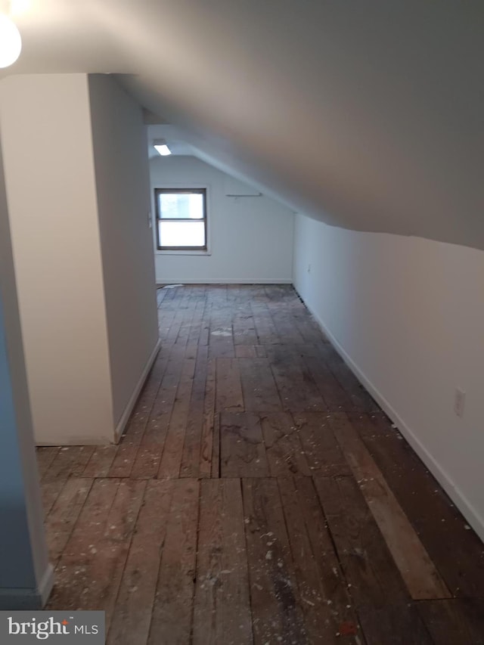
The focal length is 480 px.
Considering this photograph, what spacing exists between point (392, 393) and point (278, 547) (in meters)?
1.35

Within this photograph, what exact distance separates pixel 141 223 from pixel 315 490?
7.27 feet

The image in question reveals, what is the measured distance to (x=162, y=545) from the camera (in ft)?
6.07

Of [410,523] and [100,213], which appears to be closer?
[410,523]

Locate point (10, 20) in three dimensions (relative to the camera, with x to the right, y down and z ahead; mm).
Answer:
(-673, -878, 1389)

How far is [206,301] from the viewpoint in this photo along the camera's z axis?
20.7ft

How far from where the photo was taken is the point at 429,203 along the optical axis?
1.61 metres

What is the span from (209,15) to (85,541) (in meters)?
1.82

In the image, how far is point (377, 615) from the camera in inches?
60.2

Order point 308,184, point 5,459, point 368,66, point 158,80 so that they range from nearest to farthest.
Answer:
point 368,66 < point 5,459 < point 158,80 < point 308,184

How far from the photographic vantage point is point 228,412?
304 centimetres

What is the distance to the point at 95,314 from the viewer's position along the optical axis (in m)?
2.46

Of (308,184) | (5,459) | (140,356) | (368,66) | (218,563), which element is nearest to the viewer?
(368,66)

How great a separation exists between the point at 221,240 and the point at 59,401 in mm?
5229

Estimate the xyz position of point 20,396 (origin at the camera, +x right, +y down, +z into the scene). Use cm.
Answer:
(-68, 23, 146)

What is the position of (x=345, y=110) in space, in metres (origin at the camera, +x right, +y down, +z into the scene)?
(0.26, -0.53, 1.20)

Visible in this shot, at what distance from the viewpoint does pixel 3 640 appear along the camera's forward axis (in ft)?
4.61

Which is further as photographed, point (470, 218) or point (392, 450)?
point (392, 450)

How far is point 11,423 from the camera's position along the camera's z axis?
142cm

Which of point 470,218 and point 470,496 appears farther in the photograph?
point 470,496

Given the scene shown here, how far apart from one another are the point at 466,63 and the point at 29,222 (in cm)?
212

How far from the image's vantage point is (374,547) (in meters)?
1.83

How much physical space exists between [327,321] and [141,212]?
2.16 meters
